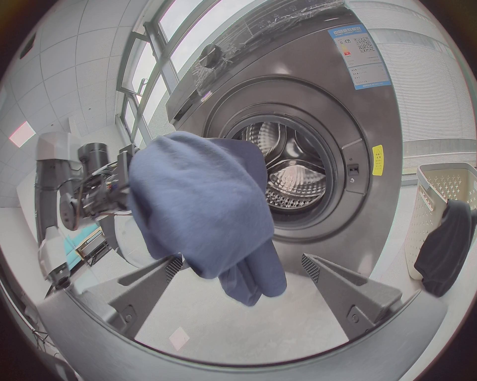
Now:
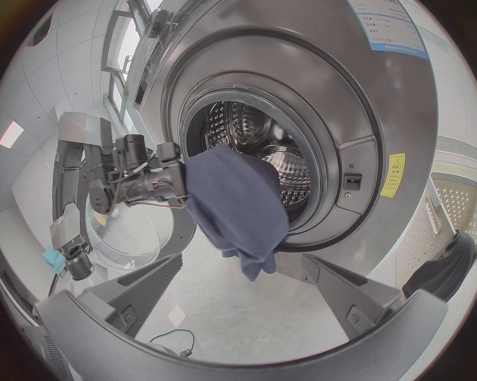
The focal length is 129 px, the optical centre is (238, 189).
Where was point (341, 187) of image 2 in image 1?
[347, 175]
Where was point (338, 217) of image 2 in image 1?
[349, 199]
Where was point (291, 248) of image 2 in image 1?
[315, 240]
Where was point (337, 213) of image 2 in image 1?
[347, 196]
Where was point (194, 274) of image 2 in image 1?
[211, 285]
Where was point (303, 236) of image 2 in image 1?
[323, 224]
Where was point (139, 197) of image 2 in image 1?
moved
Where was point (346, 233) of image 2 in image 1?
[356, 212]
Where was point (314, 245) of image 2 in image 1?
[332, 231]
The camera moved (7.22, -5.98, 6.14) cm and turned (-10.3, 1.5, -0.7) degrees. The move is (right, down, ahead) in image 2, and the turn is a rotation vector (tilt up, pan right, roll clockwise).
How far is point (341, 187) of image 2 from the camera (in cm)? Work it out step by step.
Same point in image 1: (347, 175)
Lens distortion: too large to triangulate
Depth by eye: about 14.0 cm
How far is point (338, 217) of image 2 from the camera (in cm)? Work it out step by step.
Same point in image 1: (349, 199)
Lens distortion: too large to triangulate
Depth by eye: about 16.5 cm
